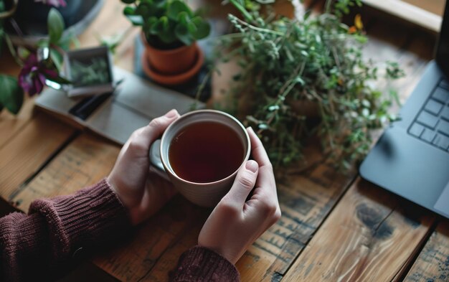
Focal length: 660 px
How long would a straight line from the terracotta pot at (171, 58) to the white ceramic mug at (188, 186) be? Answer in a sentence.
distance from the terracotta pot at (171, 58) to the white ceramic mug at (188, 186) is roughly 23.2 cm
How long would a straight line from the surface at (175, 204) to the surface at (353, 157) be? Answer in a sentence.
distance from the surface at (175, 204) to the surface at (353, 157) is roughly 22.7 cm
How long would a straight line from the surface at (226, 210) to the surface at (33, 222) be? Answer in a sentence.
distance from the surface at (226, 210) to the surface at (33, 222) is roughly 22.6 cm
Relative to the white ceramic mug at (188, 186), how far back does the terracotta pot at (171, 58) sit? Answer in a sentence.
The extra depth of the terracotta pot at (171, 58) over the white ceramic mug at (188, 186) is 16.8 cm.
